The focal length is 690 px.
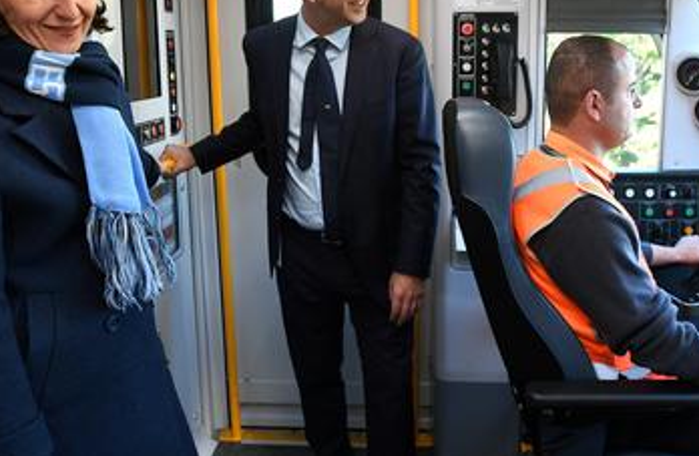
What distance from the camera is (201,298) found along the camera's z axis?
9.19 ft

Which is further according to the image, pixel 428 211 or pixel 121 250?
pixel 428 211

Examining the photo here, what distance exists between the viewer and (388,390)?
203 cm

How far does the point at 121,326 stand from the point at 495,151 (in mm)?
868

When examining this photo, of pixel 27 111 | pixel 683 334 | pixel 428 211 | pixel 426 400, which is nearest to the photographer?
pixel 27 111

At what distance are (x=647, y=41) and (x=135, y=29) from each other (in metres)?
1.82

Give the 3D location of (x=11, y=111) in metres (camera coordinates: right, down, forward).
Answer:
(-0.53, -0.18, 1.07)

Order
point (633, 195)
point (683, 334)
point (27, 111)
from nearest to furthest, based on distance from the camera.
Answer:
point (27, 111) → point (683, 334) → point (633, 195)

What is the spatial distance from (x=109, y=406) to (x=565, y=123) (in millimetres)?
1193

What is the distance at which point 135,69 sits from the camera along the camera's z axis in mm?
2144

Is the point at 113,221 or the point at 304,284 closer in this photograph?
the point at 113,221

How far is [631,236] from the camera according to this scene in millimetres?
1512

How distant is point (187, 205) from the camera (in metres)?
2.66

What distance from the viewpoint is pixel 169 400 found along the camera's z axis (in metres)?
1.36

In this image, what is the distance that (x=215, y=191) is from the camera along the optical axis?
9.00ft

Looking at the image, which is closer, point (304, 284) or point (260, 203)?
point (304, 284)

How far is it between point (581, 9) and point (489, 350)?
1303 millimetres

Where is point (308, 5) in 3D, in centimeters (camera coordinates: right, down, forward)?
(-12, -64, 194)

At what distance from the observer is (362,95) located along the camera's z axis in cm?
190

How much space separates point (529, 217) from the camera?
5.08ft

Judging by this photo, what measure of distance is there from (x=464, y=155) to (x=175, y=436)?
0.84m

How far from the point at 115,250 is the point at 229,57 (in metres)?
1.69

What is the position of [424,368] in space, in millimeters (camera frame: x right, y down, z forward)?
(312, 579, 2891)
